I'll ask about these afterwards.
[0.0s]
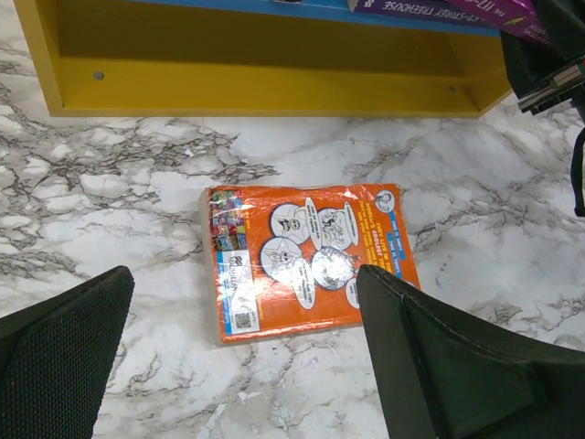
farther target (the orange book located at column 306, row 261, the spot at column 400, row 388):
The orange book located at column 306, row 261
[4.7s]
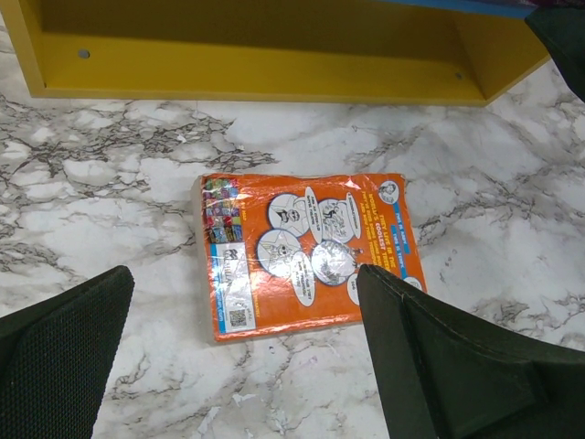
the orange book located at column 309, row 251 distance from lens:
33.0 centimetres
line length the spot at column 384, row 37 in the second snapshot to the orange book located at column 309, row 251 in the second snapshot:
29.9 centimetres
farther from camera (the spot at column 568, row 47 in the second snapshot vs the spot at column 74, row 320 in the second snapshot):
The spot at column 568, row 47 in the second snapshot
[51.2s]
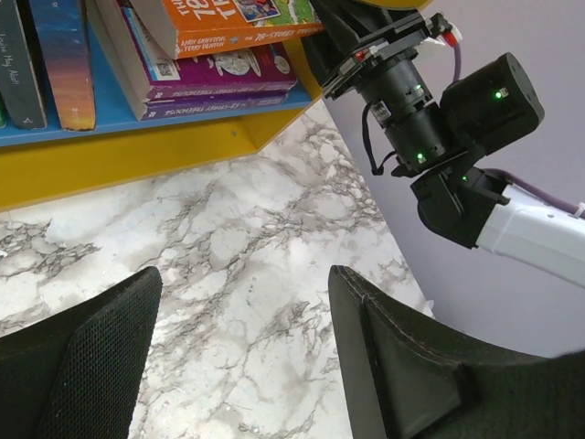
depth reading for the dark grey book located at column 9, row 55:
21.7 centimetres
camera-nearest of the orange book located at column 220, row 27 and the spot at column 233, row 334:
The orange book located at column 220, row 27
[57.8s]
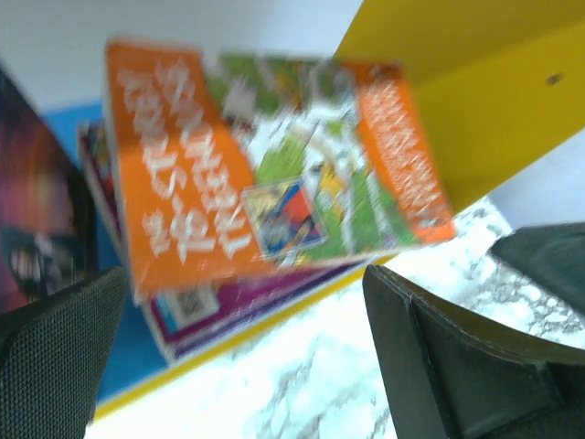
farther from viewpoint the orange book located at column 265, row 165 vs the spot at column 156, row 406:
The spot at column 156, row 406
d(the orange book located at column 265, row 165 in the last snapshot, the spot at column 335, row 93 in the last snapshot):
7.7 centimetres
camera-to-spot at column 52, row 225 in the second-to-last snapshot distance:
39.9 centimetres
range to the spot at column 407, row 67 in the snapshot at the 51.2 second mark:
38.5 centimetres
